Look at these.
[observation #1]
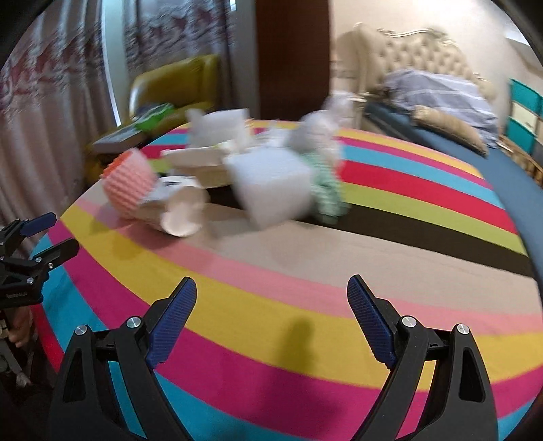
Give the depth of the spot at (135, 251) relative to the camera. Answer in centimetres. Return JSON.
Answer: {"value_cm": 17.8}
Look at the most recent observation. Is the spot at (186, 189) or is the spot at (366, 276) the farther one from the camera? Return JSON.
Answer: {"value": "spot at (186, 189)"}
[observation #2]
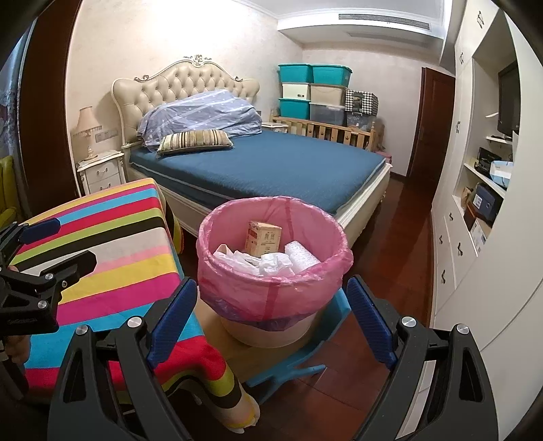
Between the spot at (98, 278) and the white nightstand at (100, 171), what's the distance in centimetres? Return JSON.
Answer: {"value_cm": 165.1}
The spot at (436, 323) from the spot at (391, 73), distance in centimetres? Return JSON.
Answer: {"value_cm": 363.0}
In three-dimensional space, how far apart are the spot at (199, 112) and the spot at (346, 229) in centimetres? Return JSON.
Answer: {"value_cm": 162.6}
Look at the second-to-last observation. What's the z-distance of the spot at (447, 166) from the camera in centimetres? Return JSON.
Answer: {"value_cm": 28.8}
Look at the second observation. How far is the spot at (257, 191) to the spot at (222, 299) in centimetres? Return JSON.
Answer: {"value_cm": 59.8}
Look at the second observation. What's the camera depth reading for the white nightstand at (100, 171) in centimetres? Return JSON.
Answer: {"value_cm": 125.5}
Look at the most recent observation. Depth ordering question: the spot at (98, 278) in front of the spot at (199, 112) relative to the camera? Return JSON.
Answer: {"value": true}
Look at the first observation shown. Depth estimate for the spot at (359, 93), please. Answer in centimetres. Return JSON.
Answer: {"value_cm": 149.2}
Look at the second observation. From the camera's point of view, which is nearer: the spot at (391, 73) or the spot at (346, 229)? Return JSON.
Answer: {"value": "spot at (346, 229)"}
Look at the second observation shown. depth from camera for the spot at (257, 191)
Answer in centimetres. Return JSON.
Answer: {"value_cm": 80.4}
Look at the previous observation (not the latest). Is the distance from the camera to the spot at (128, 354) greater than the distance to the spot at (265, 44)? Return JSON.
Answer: {"value": false}
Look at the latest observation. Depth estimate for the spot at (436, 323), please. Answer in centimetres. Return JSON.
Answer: {"value_cm": 70.8}
